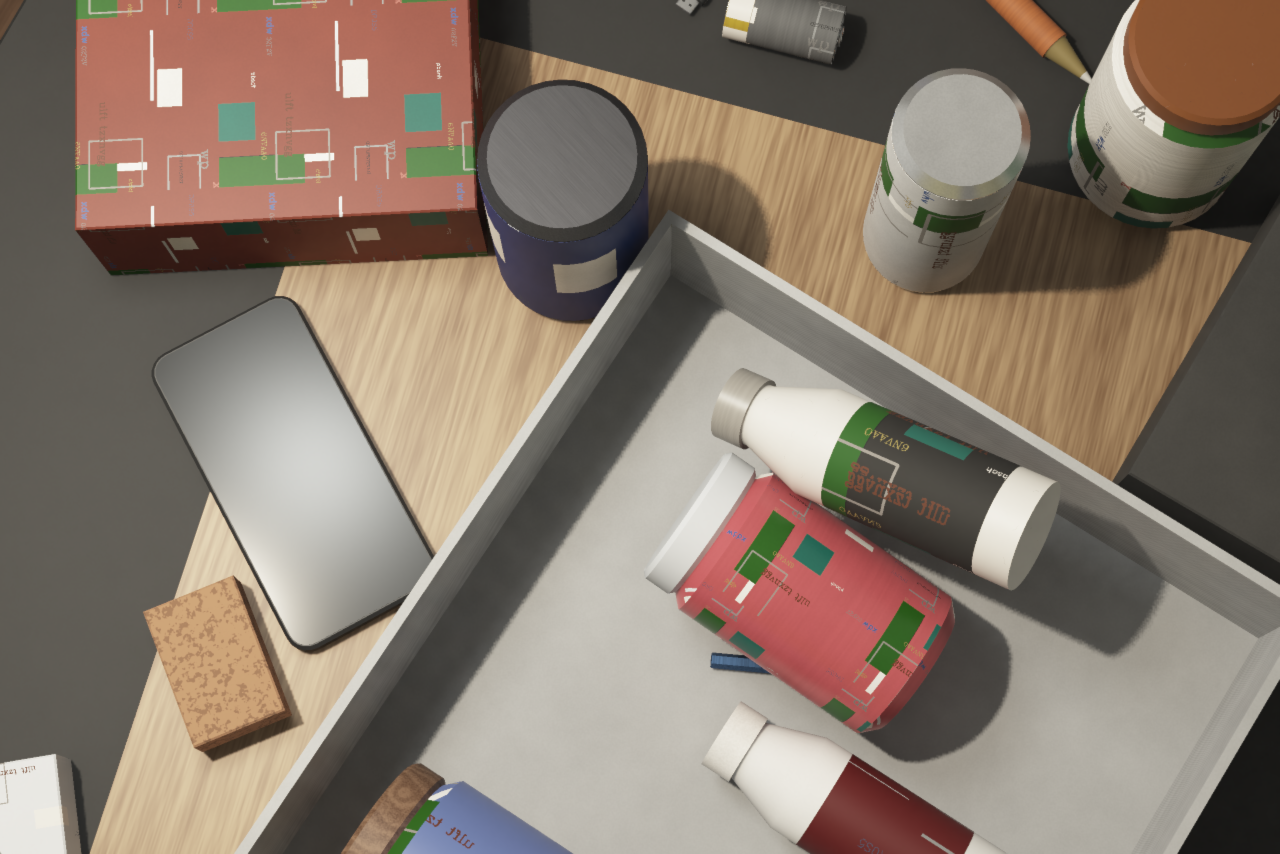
The can at 944,178 and point 750,119: distance in m? Format: JSON
Answer: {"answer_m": 0.167}
Please give distance of the box at 217,664 from the phone at 293,472. Give it in m. Format: JSON
Answer: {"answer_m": 0.088}
Is the separation between the box at 217,664 and the camera under 2.2 metres? Format: JSON
Answer: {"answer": true}
Tell me if the can at 944,178 is farther away than point 1090,242. Format: JSON
Answer: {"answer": false}
Depth estimate for the phone at 293,472, please. Give it in m. Format: JSON
Answer: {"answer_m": 0.989}
Is point 994,669 less than 2 metres away from where the picture was taken? Format: JSON
Answer: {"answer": true}
